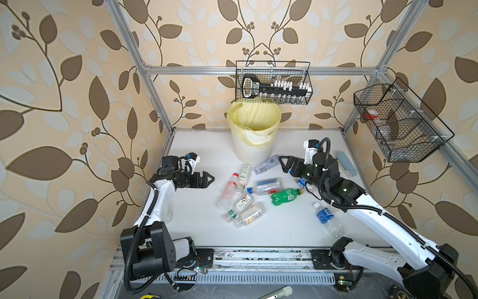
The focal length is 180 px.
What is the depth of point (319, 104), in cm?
110.6
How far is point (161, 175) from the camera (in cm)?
60.5
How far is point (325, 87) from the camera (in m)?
1.02
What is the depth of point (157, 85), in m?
1.02
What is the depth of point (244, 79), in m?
0.82
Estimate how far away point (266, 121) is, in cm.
104.0
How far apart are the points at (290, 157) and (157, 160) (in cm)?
84.5
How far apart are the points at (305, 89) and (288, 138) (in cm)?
42.3
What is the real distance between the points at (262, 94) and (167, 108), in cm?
61.8
